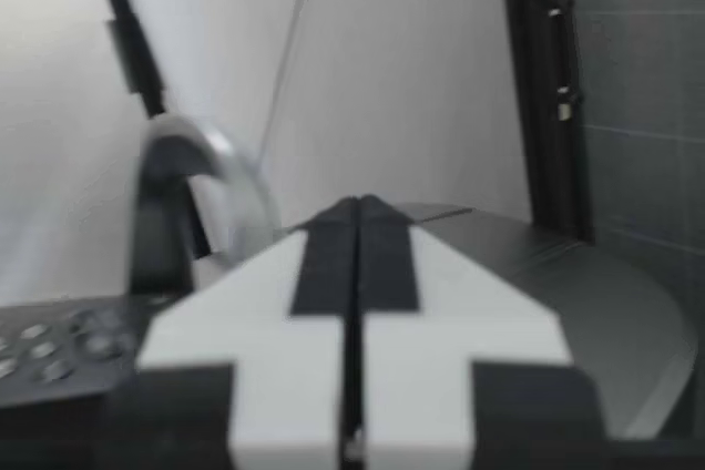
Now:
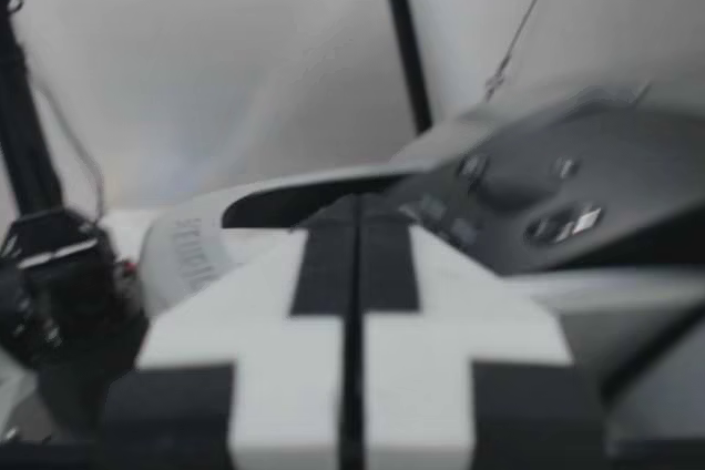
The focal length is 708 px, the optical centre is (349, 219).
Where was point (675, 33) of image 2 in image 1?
[365, 185]
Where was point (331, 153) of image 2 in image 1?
[111, 286]
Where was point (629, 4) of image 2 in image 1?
[329, 159]
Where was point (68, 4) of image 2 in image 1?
out of view
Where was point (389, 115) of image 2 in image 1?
hidden
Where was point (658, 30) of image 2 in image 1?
[354, 182]
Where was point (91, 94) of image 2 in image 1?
out of view
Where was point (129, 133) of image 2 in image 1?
out of view
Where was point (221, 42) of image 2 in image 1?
out of view
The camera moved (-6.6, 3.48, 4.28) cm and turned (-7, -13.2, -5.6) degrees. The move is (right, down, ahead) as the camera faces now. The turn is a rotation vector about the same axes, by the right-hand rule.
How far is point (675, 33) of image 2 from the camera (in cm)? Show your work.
Match in image 1: (365, 185)
Lens distortion: small
Corrected for the turn = (365, 185) rotated by (7, 13.2, 5.6) degrees = (541, 105)
Parallax in x = 541 - 675 = -134 px
Pixels from centre = 541 - 349 = 192 px
Depth = (focal length × move right - pixels from centre × move ahead) / parallax = (708 × (-6.6) - 192 × 4.28) / (-134) = (-4672.8 - 821.76) / (-134) = -5494.56 / (-134) = 41.0 cm
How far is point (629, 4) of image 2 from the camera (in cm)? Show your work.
Match in image 1: (329, 159)
Lens distortion: small
Corrected for the turn = (329, 159) rotated by (7, 13.2, 5.6) degrees = (506, 74)
Parallax in x = 506 - 629 = -123 px
Pixels from centre = 506 - 349 = 157 px
Depth = (focal length × move right - pixels from centre × move ahead) / parallax = (708 × (-6.6) - 157 × 4.28) / (-123) = (-4672.8 - 671.96) / (-123) = -5344.76 / (-123) = 43.5 cm
